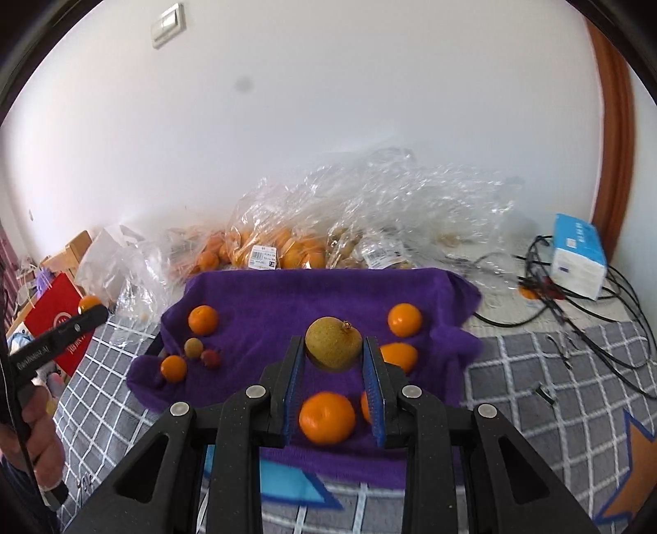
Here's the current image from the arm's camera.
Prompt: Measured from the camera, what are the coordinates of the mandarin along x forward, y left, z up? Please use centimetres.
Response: (16.0, 0.5, -9.8)

